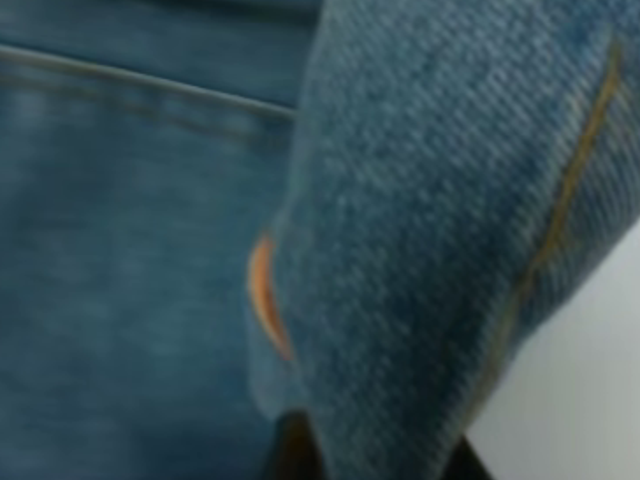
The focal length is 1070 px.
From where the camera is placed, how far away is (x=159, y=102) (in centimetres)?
26.2

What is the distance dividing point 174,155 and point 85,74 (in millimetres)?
29

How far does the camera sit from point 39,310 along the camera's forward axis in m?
0.259

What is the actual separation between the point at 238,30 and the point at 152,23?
21 mm

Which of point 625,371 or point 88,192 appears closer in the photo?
point 88,192

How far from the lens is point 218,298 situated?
27.2 cm

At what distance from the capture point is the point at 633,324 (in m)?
0.341

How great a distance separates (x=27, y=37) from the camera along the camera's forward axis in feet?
0.822

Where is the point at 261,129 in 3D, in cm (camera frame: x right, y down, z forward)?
(-1.5, -2.8, 27.0)

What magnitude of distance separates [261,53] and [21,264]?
78 mm

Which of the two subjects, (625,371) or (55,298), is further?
(625,371)

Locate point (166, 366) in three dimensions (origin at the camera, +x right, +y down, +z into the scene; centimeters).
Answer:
(-3.8, 3.2, 26.8)

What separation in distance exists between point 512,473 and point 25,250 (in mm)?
170

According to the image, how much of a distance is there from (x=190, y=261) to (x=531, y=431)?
0.434 ft

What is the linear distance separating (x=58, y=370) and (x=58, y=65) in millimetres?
73

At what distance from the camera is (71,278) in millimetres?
261

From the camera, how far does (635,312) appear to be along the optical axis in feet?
1.114

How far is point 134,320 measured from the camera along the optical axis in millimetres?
266

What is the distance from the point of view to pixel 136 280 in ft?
0.872

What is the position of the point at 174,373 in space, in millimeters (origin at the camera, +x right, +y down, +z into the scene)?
(-36, 33, 269)
